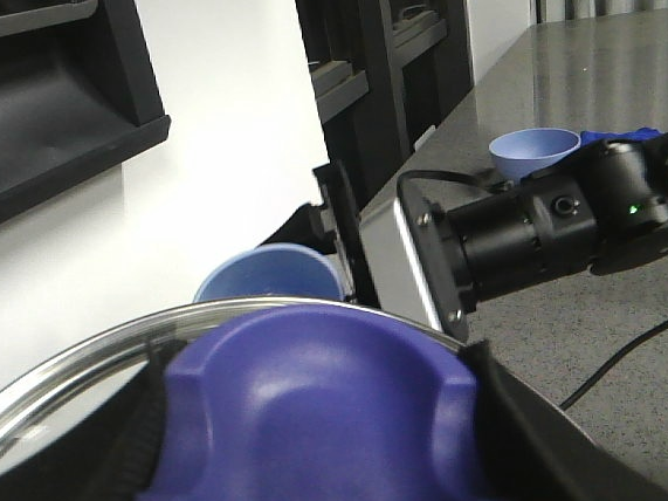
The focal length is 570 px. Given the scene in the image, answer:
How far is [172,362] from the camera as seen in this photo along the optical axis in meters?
0.093

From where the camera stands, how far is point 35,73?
17.89 inches

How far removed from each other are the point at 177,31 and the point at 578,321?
1.791 ft

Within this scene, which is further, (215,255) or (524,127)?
(524,127)

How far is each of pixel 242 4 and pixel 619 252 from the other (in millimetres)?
561

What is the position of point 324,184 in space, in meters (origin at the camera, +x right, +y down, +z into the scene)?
(-0.006, -0.042, 0.364)

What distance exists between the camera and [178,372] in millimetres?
89

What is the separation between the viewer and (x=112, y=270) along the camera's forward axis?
56.7 centimetres

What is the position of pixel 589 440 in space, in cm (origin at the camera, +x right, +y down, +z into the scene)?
(3.3, 2.4, 7.7)

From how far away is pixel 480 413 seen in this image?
9.2 centimetres

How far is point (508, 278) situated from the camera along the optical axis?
1.044ft

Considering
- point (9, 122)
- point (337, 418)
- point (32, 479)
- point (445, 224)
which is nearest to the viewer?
point (32, 479)

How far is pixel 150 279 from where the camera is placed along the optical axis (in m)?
0.609

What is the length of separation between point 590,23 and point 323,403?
2.252 m

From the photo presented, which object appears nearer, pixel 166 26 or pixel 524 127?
pixel 166 26

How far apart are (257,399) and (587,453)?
4.9 cm

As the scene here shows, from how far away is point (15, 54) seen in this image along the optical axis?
443mm

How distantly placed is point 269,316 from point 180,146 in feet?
1.858

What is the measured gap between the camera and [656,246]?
0.303 meters

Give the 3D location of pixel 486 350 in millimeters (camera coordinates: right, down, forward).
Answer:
(25, 17, 98)

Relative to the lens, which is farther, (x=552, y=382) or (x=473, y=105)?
(x=473, y=105)

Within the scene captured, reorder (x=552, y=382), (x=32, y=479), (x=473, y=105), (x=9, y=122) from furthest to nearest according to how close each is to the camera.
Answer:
(x=473, y=105)
(x=552, y=382)
(x=9, y=122)
(x=32, y=479)

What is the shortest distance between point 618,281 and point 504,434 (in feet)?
2.286
